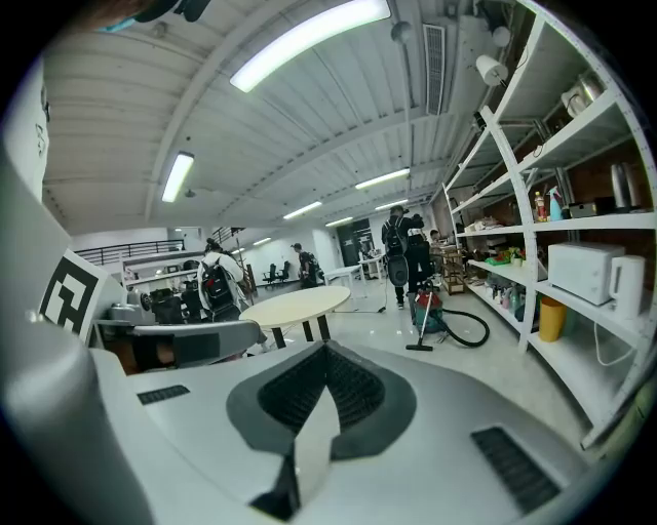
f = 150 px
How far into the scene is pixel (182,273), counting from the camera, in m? 2.53 m.
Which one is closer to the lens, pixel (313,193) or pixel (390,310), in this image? Pixel (390,310).
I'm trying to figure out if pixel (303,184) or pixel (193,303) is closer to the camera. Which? Pixel (193,303).
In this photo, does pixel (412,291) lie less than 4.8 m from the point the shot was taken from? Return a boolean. True
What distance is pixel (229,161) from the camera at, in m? 1.91 m.
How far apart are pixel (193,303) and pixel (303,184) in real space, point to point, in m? 3.25 m.
